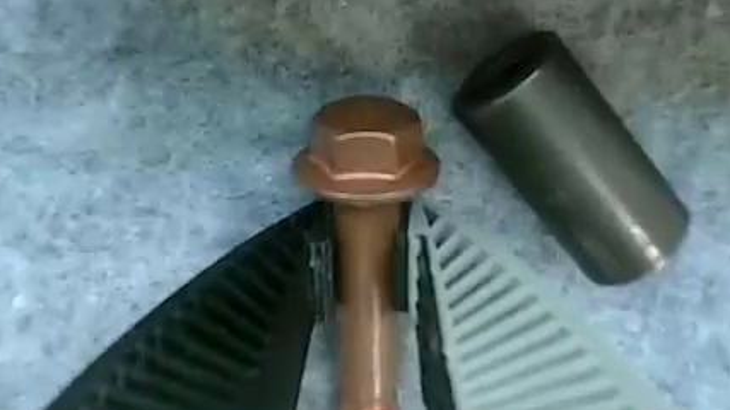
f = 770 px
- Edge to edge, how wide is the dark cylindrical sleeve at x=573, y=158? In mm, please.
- 16 mm
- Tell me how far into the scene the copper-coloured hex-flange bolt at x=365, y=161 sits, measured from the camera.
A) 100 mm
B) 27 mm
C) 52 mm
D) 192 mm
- A)
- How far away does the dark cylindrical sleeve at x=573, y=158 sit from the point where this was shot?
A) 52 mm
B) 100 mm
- B)
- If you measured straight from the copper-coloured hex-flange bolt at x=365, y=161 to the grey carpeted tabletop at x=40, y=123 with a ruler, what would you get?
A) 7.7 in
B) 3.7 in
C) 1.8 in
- C)
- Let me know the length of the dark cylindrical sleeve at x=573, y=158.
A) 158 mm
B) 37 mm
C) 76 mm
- B)
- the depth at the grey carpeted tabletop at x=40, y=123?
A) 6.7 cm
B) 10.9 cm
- B)
